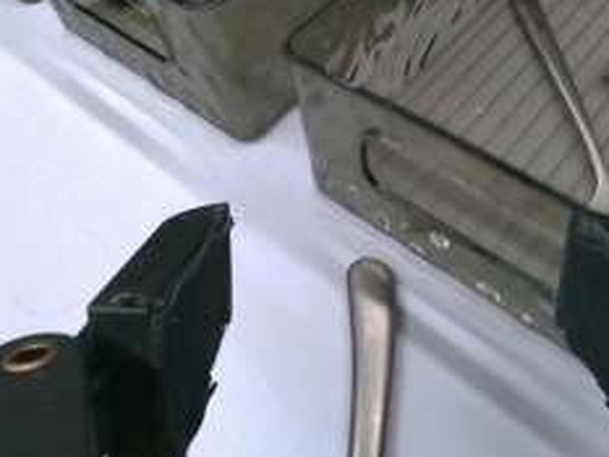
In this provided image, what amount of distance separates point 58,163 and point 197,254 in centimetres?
21.1

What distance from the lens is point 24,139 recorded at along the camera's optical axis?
0.278 meters

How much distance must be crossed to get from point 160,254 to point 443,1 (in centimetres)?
21.6

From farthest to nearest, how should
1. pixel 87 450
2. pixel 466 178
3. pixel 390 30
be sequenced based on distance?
1. pixel 390 30
2. pixel 466 178
3. pixel 87 450

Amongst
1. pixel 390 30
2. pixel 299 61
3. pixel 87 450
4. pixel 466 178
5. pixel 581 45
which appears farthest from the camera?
pixel 581 45

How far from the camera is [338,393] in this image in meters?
0.197

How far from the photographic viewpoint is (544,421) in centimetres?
18.1

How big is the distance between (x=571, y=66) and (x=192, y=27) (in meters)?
0.175

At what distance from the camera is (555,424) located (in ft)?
0.593

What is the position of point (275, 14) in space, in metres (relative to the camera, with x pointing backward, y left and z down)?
(-0.223, 0.011, -0.086)

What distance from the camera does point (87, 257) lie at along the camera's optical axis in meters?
0.240

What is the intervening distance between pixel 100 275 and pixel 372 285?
4.32 inches

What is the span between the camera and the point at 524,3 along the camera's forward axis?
0.920 ft

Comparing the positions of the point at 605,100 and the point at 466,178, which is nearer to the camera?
the point at 466,178

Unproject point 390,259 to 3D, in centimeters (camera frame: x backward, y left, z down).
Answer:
(-21.8, -3.4, 1.2)

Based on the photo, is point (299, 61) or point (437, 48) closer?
point (299, 61)

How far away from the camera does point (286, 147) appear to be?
25.3cm

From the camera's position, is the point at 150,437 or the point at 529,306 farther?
the point at 529,306

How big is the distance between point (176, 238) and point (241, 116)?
6.46 inches

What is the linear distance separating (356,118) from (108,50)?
16.9 centimetres

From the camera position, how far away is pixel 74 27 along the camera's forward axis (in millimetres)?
298

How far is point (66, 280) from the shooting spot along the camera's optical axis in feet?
0.772

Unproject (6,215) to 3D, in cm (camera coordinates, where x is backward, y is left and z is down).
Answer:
(-25.7, 13.0, -0.6)
